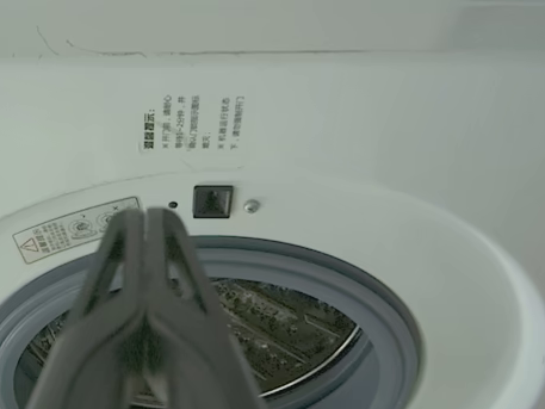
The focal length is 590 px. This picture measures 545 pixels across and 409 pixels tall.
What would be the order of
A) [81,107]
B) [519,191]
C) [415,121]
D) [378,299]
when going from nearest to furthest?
1. [81,107]
2. [415,121]
3. [519,191]
4. [378,299]

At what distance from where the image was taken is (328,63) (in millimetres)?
268

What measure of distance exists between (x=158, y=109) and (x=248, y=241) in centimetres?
12.2

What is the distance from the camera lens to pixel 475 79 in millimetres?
287

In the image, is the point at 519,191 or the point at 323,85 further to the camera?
the point at 519,191

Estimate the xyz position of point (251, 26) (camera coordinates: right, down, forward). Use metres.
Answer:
(-0.010, -0.084, 0.279)

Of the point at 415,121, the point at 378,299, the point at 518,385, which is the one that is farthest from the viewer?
the point at 518,385

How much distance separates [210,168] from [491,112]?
13.4 centimetres

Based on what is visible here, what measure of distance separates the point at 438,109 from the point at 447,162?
0.033 metres

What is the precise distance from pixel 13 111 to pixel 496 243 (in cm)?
27.2

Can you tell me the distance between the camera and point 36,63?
0.241 meters

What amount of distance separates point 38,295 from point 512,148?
28.1 cm

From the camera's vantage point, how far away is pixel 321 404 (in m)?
0.578

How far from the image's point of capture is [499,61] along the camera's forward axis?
0.936 ft

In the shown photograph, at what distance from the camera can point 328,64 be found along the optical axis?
26.8 cm

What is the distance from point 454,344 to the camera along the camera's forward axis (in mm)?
460

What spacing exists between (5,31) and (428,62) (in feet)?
0.632

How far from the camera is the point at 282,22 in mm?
287

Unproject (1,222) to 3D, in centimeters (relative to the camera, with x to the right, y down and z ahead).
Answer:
(-15.3, 1.0, 31.2)

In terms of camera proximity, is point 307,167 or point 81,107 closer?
point 81,107

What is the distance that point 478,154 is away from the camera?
1.039 feet

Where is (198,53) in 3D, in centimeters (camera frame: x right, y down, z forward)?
(-3.2, -6.7, 25.5)

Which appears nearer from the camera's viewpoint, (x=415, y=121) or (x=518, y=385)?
(x=415, y=121)
